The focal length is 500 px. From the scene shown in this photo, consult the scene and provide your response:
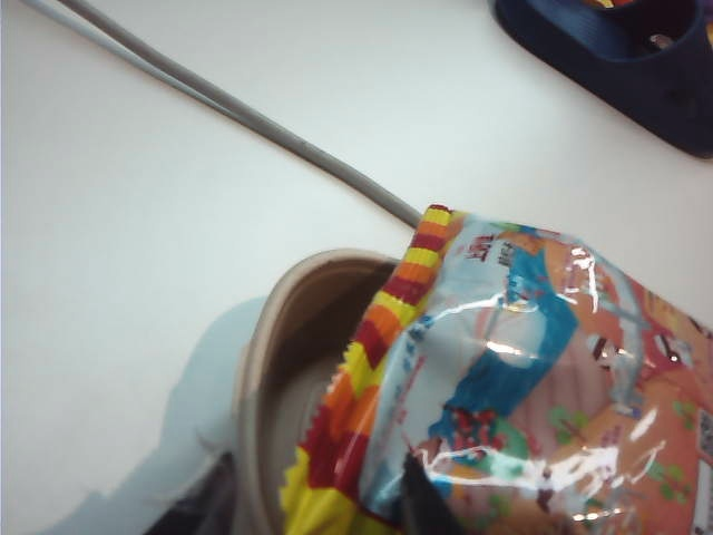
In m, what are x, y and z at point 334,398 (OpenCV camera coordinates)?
(-0.006, 0.025, 0.099)

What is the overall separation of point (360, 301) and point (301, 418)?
0.049m

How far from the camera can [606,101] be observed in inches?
17.94

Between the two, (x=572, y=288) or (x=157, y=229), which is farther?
(x=157, y=229)

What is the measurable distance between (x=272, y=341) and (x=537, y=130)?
0.992 feet

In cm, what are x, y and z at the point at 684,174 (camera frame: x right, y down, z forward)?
(28.3, -8.4, 45.1)

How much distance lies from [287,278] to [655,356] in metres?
0.107

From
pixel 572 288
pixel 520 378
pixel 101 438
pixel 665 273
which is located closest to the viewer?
pixel 520 378

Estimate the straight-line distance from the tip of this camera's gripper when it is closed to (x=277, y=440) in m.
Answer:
0.093

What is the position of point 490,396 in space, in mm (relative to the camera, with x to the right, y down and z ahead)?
(28, 29, 115)

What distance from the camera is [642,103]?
17.67 inches

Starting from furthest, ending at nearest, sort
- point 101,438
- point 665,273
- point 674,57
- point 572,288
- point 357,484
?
1. point 674,57
2. point 665,273
3. point 101,438
4. point 572,288
5. point 357,484

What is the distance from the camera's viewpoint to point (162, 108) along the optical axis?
0.239 meters

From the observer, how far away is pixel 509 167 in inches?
13.33

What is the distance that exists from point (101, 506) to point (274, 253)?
0.372 feet

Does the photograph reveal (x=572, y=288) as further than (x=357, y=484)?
Yes

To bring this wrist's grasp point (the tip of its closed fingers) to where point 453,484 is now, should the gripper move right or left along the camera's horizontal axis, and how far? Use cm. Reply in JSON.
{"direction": "right", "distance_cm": 2.8}

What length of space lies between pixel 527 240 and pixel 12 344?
167 millimetres

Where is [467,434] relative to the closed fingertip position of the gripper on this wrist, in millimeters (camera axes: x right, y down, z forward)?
(32, -2, 17)

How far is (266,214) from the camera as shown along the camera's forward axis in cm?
23.4

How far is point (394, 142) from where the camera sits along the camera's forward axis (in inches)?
11.82

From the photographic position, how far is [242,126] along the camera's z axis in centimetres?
25.5

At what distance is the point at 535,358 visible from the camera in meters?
0.118

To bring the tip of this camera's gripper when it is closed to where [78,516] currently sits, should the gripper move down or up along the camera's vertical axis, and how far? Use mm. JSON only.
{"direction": "down", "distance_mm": 35}

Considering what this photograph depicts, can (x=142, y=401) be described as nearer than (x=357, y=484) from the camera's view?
No

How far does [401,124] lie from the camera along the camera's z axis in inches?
12.28

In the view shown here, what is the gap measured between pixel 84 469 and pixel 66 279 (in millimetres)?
67
